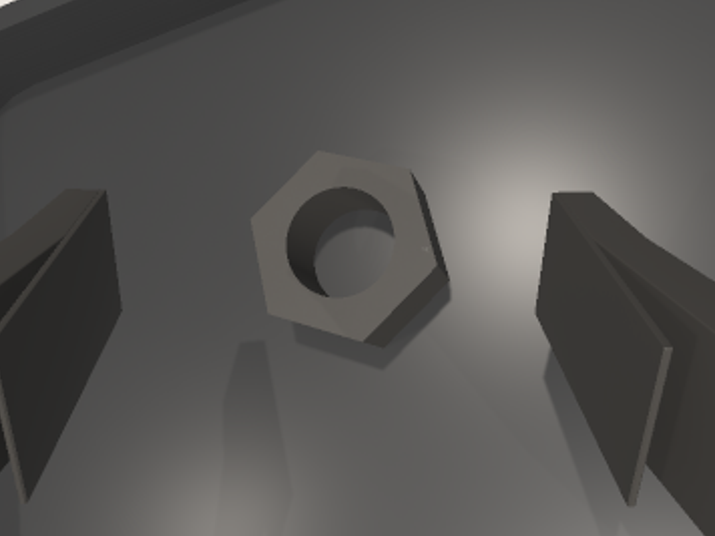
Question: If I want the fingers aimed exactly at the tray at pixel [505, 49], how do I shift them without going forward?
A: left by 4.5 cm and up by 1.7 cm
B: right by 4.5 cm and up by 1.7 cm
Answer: B

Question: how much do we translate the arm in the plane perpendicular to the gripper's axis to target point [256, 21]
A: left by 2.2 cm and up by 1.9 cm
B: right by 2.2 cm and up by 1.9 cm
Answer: A

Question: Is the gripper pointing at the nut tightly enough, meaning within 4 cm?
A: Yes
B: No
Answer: A

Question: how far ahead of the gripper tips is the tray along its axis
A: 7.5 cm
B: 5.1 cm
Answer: A

